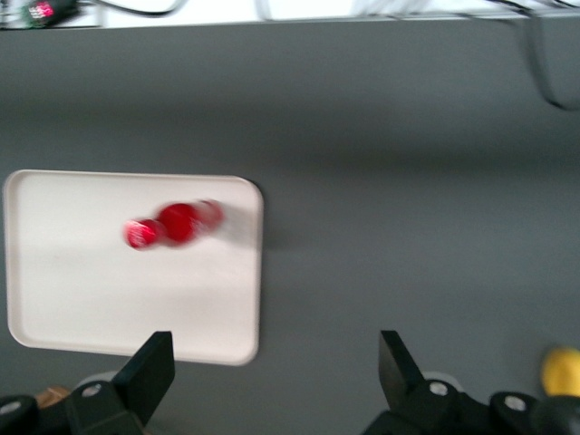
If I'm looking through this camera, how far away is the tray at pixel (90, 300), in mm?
Somewhere near 521 mm.

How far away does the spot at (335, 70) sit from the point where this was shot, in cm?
Estimated at 47.1 cm.

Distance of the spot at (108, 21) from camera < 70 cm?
Yes

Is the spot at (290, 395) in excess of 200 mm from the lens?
Yes

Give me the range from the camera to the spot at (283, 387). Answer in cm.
Maybe 50.8 cm.

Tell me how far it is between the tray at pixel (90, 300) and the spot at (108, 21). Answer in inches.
About 16.0 in.

